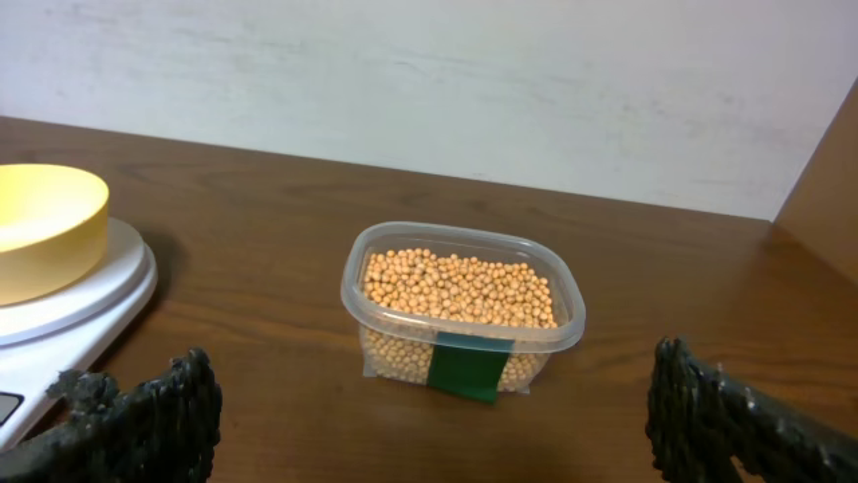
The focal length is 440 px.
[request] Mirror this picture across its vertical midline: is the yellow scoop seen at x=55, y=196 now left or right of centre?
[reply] Right.
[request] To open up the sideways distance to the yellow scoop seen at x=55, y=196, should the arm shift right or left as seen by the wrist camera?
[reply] Right.
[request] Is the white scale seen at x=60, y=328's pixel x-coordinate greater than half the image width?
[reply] No.
